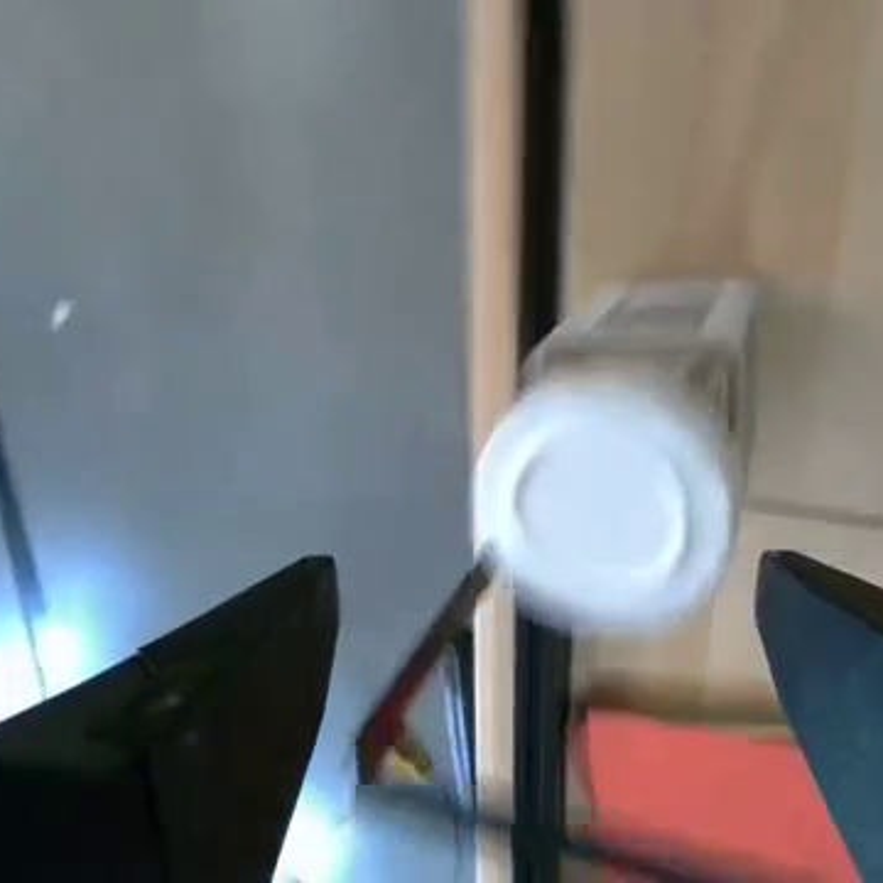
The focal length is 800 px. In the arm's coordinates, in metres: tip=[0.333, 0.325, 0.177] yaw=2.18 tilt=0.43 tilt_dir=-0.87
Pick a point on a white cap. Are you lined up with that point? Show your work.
White cap: pixel (607, 479)
Where the gripper would land: (596, 523)
Error right in the picture ≈ 0.002 m
Error up in the picture ≈ 0.007 m
Picture right, in the arm's axes = (cos(yaw), sin(yaw)) = (cos(2.18), sin(2.18)) = (-0.572, 0.820)
Picture up, in the arm's axes = (-sin(yaw), cos(yaw)) = (-0.820, -0.572)
Move = error right × picture right + error up × picture up = 0.002 × (-0.572, 0.820) + 0.007 × (-0.820, -0.572) = (-0.007, -0.002) m
Goal = tip + move = (0.333, 0.325) + (-0.007, -0.002) = (0.326, 0.323) m
Distance to move = √((-0.007)² + (-0.002)²) = 0.007 m
Lined up (within 0.02 m)? 0.007 < 0.02, so yes
